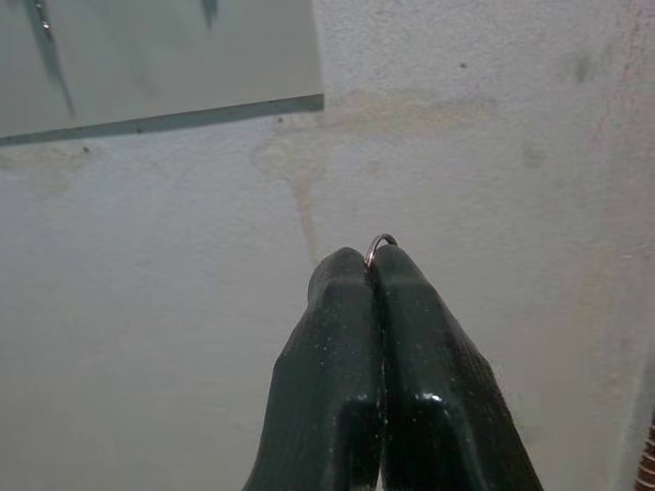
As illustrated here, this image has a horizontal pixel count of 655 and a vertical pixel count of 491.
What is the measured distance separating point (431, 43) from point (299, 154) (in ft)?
0.397

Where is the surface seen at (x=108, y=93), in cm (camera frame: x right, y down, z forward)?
(-16.2, -11.1, 31.5)

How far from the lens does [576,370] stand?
38.7 cm

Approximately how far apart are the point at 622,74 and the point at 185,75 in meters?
0.297

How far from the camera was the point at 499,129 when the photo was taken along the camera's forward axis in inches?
11.69

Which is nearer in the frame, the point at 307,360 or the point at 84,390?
the point at 307,360

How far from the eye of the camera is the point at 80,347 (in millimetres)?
458

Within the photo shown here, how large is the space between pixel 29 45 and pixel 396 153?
0.915ft

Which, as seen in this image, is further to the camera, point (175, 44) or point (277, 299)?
point (277, 299)

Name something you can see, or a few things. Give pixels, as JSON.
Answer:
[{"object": "small metal key ring", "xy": [380, 240]}]

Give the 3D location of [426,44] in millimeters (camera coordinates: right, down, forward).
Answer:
(68, -130, 277)

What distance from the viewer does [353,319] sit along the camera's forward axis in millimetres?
68

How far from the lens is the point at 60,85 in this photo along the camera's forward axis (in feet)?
1.039

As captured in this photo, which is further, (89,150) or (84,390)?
(84,390)

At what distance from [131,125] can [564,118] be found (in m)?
0.320

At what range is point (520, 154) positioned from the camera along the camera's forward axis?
11.95 inches

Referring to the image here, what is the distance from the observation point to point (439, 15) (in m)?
0.268

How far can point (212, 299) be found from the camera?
0.404m
